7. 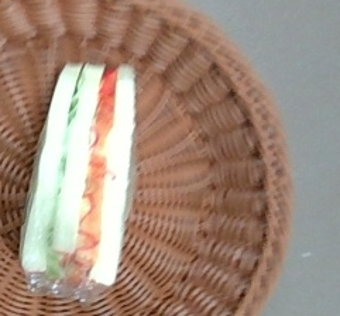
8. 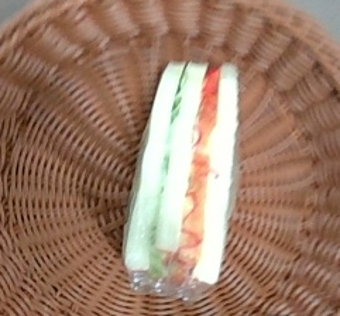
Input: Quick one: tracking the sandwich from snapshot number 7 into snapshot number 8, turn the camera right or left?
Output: Right
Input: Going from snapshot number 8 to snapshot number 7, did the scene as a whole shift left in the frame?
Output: Yes
